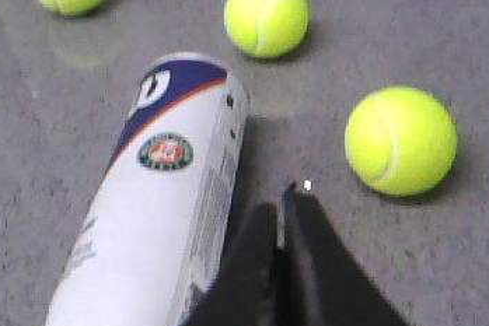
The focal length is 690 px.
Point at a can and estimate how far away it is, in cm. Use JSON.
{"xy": [145, 256], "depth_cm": 31.5}
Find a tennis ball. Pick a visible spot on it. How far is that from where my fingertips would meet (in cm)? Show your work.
Where the fingertips would meet: pixel (290, 251), depth ≈ 11.7 cm
Tennis ball: pixel (400, 128), depth ≈ 39.2 cm
Forward = object depth - fingertip depth = 39.2 - 11.7 = 27.5 cm
Right of the fingertips ≈ 6.9 cm
Down from the fingertips ≈ 0.6 cm
Total distance = sqrt(forward^2 + right^2 + down^2) = sqrt(27.5^2 + 6.9^2 + 0.6^2) = 28.4 cm
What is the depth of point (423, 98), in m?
0.411
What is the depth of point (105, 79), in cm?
55.0
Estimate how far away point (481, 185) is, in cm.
42.8
